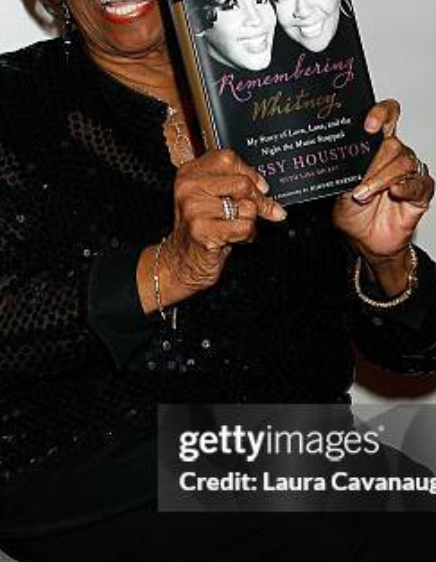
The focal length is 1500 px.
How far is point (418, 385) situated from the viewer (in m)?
2.66

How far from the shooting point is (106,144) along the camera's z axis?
1750 mm

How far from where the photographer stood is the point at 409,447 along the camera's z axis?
265 cm

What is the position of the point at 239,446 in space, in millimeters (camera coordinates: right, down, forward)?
(25, 189, 1720)

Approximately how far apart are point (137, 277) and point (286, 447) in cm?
30

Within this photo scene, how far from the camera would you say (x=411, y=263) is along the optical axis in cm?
178

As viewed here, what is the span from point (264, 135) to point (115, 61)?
359 millimetres

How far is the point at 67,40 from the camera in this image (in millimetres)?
1842

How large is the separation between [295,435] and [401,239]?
10.3 inches

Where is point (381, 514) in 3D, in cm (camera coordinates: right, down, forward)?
(17, 24, 156)

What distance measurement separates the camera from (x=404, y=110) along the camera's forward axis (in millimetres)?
2526

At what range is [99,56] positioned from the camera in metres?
1.83

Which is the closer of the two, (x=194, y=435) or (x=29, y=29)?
(x=194, y=435)

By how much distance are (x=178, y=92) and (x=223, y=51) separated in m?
0.32

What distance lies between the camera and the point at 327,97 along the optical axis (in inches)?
61.8

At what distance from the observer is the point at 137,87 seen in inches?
71.7

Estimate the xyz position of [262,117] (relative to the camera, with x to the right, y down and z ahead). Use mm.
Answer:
(46, -166, 1526)

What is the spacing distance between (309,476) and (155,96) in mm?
496

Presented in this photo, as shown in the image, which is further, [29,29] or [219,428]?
[29,29]

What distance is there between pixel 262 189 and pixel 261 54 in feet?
0.45
